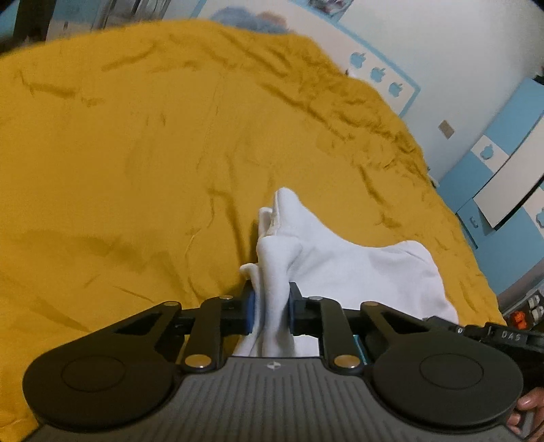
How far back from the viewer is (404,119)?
1565 mm

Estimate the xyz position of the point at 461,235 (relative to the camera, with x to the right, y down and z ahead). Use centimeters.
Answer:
(71.9, 2.8, 77.3)

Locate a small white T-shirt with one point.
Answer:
(343,269)

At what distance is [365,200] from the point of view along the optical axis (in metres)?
0.44

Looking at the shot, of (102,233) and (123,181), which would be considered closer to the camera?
(102,233)

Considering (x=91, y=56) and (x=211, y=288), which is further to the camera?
(x=91, y=56)

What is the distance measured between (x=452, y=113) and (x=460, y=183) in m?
0.59

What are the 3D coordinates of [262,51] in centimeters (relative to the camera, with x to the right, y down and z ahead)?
(-4.0, -67.5, 80.7)

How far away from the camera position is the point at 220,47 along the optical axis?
649 mm

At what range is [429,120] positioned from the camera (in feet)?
5.08

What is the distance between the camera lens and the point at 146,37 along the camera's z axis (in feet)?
1.39

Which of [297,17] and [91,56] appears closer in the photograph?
[91,56]

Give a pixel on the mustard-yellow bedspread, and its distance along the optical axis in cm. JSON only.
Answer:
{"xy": [136, 153], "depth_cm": 22.0}

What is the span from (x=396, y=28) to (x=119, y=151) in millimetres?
1782

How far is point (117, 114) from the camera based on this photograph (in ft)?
0.79

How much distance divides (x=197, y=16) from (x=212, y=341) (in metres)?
1.69

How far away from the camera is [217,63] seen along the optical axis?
0.60 metres

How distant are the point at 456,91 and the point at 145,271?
217.8cm

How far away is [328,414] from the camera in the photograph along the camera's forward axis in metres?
0.04
